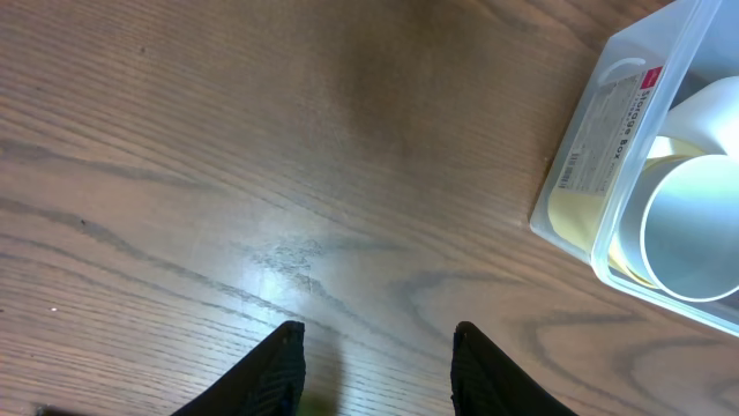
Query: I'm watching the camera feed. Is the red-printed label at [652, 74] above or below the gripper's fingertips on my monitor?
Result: The red-printed label at [652, 74] appears above the gripper's fingertips in the photo.
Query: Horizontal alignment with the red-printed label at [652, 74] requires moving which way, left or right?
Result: The answer is right.
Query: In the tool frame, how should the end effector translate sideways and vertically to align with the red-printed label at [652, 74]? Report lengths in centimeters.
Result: Move 15.6 cm right and 5.0 cm up.
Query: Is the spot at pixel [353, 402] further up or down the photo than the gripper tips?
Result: The spot at pixel [353, 402] is further down in the photo.
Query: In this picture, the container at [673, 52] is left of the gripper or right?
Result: Right, I think.
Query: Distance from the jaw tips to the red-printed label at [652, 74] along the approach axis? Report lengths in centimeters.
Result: 14.8 cm in the pointing direction.
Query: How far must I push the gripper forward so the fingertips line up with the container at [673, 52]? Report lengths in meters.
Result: Around 0.140 m forward.
